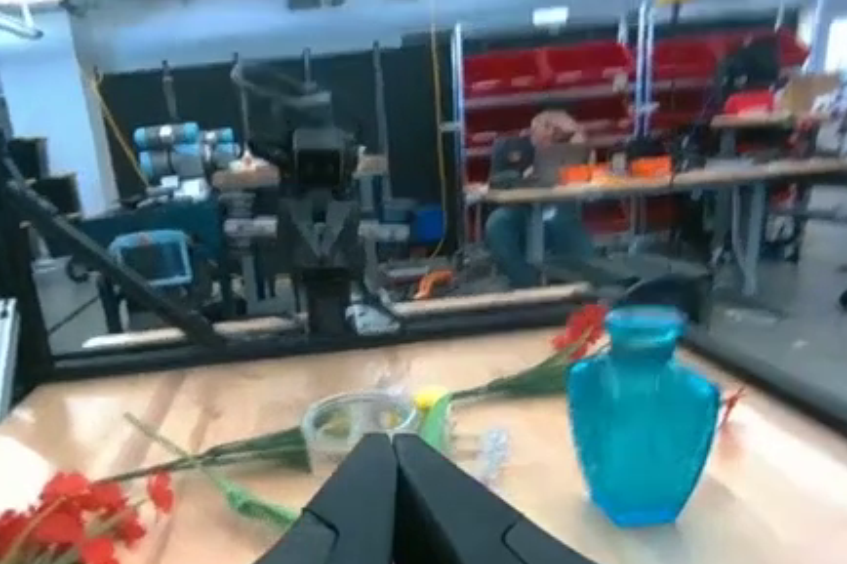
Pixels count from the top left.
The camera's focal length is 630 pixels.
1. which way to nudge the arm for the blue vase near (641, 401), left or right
right
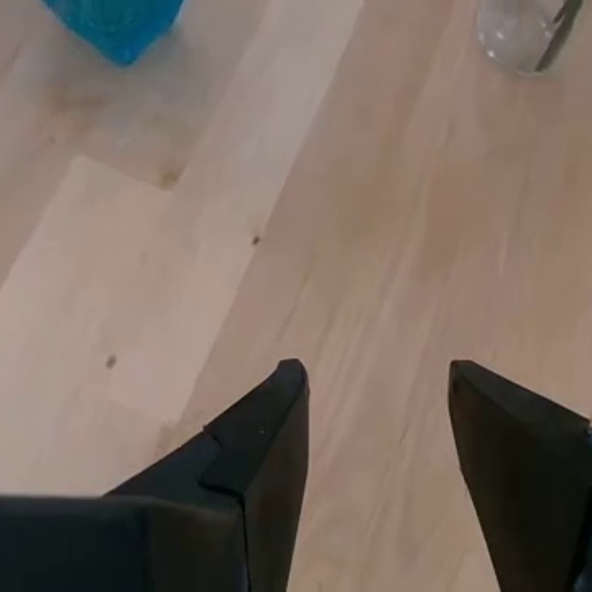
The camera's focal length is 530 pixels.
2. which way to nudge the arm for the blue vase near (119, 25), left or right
left
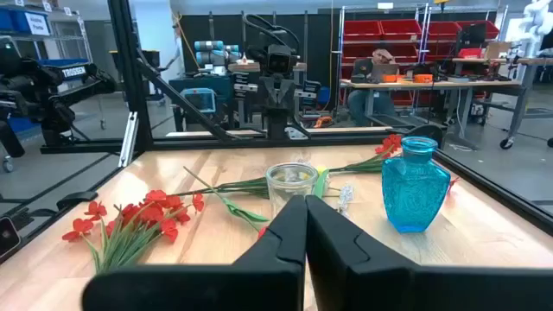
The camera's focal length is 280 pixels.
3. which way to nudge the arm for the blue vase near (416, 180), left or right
right
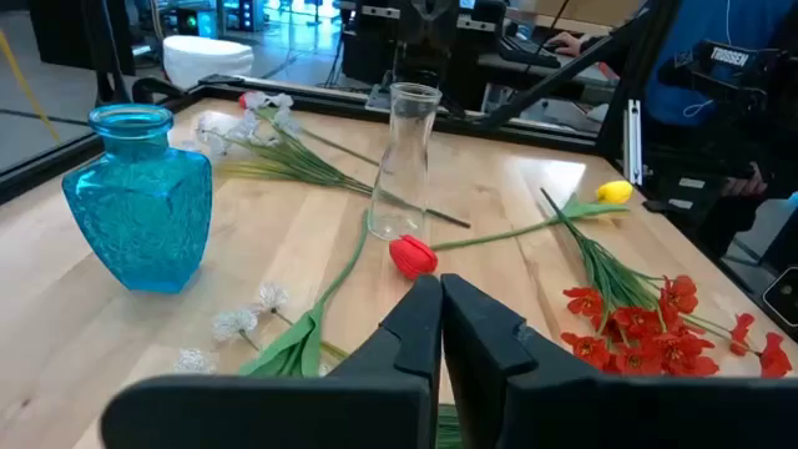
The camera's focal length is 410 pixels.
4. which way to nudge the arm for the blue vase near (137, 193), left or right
left
